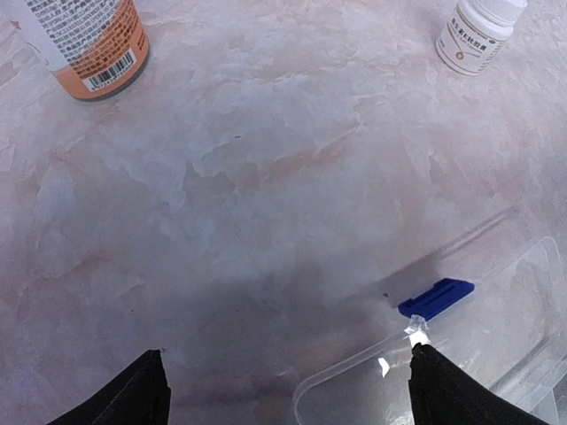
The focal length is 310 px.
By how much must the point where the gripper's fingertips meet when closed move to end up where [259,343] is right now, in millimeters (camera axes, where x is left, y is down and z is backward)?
(11, -2, -17)

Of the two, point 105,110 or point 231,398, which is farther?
point 105,110

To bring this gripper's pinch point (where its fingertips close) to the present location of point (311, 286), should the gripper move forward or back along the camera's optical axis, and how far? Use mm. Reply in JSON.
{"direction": "forward", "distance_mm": 23}

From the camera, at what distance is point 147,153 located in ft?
0.424

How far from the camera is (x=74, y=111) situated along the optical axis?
0.135 meters

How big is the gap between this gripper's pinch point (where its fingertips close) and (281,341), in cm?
1.8

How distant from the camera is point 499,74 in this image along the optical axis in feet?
0.508

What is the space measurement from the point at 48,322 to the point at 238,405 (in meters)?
0.092

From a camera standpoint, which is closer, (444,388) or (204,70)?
(444,388)

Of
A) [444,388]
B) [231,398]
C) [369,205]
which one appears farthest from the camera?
[369,205]

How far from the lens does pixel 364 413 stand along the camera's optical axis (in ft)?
0.343

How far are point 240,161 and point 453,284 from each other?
4.06 inches

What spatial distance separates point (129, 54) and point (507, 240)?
20.2 cm

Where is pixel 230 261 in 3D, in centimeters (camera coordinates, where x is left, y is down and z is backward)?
(2.1, 1.9, -11.9)

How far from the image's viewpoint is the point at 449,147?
0.450ft

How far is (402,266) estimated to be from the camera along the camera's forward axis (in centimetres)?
12.1

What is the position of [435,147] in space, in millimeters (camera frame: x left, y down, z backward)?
(-72, -31, -136)

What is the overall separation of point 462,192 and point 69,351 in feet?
0.631

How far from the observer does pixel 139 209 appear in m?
0.122

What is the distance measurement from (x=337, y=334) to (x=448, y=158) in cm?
9.6

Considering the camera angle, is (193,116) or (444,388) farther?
(193,116)

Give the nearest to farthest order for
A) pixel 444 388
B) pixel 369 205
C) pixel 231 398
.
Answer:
pixel 444 388 < pixel 231 398 < pixel 369 205

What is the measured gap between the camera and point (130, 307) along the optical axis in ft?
0.367

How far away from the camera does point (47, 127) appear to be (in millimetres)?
132

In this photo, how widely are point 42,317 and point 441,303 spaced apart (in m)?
0.170

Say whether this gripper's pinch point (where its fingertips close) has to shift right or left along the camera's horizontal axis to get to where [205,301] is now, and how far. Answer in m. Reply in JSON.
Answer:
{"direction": "left", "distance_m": 0.032}

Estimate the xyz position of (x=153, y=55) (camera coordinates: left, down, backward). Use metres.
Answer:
(0.071, -0.085, -0.145)
